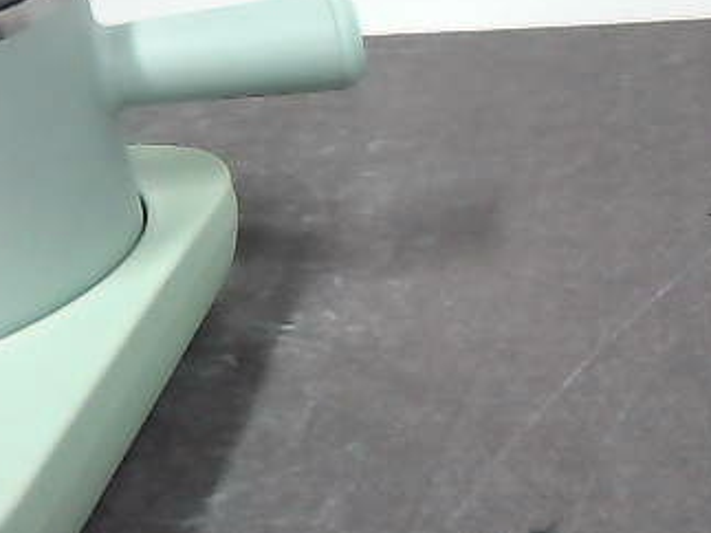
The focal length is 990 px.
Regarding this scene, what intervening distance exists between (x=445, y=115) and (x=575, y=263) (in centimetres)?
18.9

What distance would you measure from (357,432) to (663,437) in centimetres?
10.2

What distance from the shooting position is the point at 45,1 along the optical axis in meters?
0.303

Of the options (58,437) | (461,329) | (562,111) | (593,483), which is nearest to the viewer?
(58,437)

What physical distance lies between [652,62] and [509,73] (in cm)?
9.0

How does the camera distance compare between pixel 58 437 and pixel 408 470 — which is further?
pixel 408 470

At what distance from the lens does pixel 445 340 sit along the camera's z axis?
375 millimetres

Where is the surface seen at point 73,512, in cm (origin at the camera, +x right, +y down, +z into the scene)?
(-7.2, 6.4, 27.0)

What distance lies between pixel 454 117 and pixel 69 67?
29.6 cm

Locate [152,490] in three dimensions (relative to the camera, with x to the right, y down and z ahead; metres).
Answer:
(-0.063, 0.071, 0.324)

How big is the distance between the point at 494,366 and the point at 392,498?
7.5 cm

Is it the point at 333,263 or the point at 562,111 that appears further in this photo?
the point at 562,111

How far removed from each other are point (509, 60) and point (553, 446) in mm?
386

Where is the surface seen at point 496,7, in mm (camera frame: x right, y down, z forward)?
(99, -181, 701)

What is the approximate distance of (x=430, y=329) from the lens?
383 millimetres

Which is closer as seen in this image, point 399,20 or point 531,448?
point 531,448

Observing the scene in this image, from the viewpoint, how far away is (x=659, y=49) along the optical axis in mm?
634

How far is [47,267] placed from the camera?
12.33 inches

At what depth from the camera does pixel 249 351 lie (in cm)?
38.6

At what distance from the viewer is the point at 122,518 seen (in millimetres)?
314

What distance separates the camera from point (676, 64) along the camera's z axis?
1.987 feet

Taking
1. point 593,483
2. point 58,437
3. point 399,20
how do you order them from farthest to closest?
point 399,20
point 593,483
point 58,437

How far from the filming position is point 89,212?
326 mm
